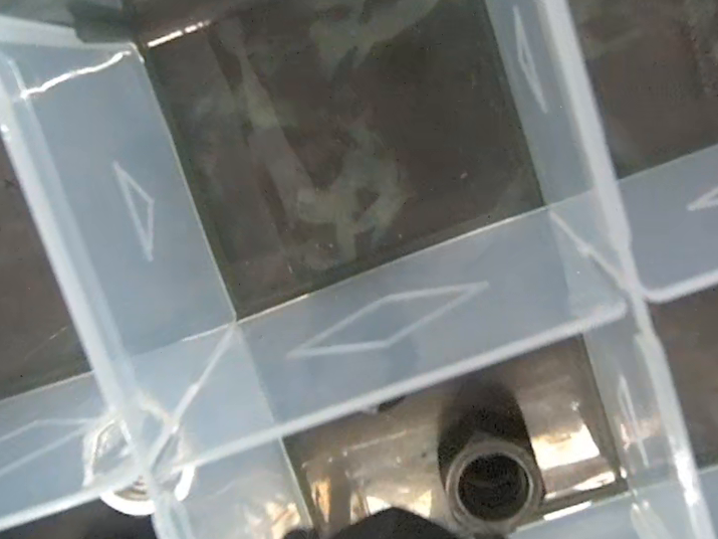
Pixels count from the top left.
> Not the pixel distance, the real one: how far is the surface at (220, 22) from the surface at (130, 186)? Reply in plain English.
approx 4.1 centimetres
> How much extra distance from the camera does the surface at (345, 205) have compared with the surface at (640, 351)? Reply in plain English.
The surface at (345, 205) is 5.3 centimetres farther back.
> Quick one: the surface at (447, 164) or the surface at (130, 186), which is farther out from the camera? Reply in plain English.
The surface at (447, 164).
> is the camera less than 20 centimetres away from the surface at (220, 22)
yes
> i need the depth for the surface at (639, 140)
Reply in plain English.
Approximately 14.0 centimetres.
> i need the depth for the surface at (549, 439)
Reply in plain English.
The camera is 15.8 centimetres from the surface at (549, 439).
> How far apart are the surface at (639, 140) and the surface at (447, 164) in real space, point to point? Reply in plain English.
Estimated: 4.1 centimetres.
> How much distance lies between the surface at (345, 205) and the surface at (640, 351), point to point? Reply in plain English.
Straight line: 7.2 centimetres.
